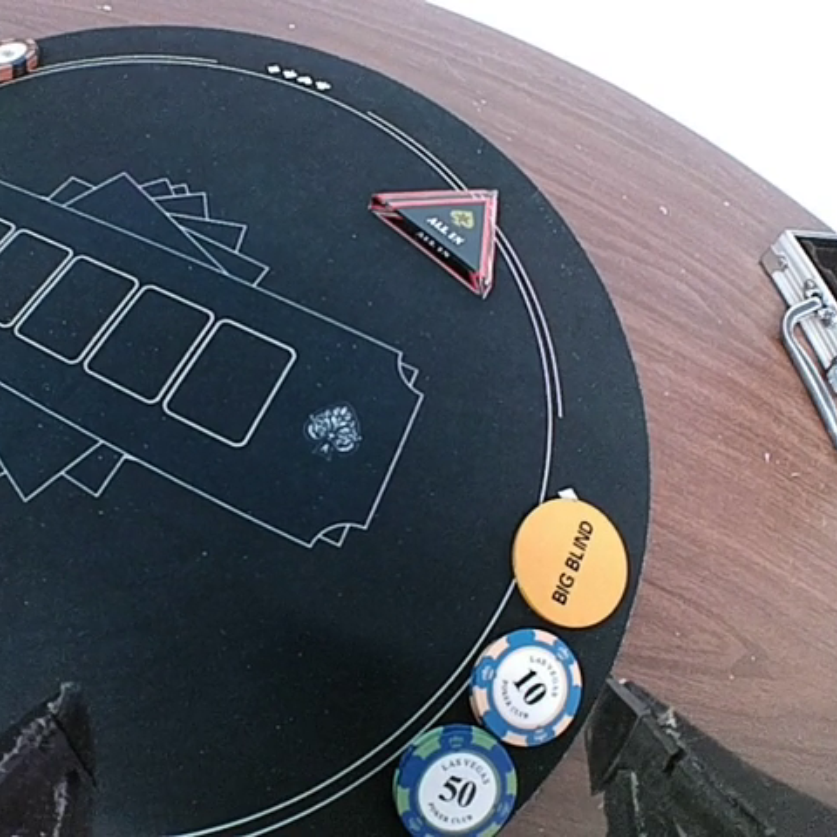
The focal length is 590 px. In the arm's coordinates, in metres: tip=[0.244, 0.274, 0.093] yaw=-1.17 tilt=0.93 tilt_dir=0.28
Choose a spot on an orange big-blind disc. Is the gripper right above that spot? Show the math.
Orange big-blind disc: at (572, 562)
Where the gripper would land: (305, 723)
Error right in the image ≈ 0.096 m
Error up in the image ≈ 0.052 m
Image right, in the arm's axes = (cos(yaw), sin(yaw)) = (cos(-1.17), sin(-1.17)) = (0.390, -0.921)
Image up, in the arm's axes = (-sin(yaw), cos(yaw)) = (0.921, 0.390)
Move = error right * image right + error up * image up = 0.096 * (0.390, -0.921) + 0.052 * (0.921, 0.390) = (0.085, -0.068) m
New position = tip + move = (0.244, 0.274) + (0.085, -0.068) = (0.329, 0.206) m
Length of the move = sqrt(0.085^2 + (-0.068)^2) = 0.109 m
Lined up (within 0.02 m)? 0.109 >= 0.02, so no
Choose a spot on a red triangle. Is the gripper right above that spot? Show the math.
Red triangle: at (438, 229)
Where the gripper would land: (305, 723)
Error right in the image ≈ 0.056 m
Error up in the image ≈ 0.203 m
Image right, in the arm's axes = (cos(yaw), sin(yaw)) = (cos(-1.17), sin(-1.17)) = (0.390, -0.921)
Image up, in the arm's axes = (-sin(yaw), cos(yaw)) = (0.921, 0.390)
Move = error right * image right + error up * image up = 0.056 * (0.390, -0.921) + 0.203 * (0.921, 0.390) = (0.209, 0.028) m
New position = tip + move = (0.244, 0.274) + (0.209, 0.028) = (0.453, 0.302) m
Length of the move = sqrt(0.209^2 + 0.028^2) = 0.211 m
Lined up (within 0.02 m)? 0.211 >= 0.02, so no
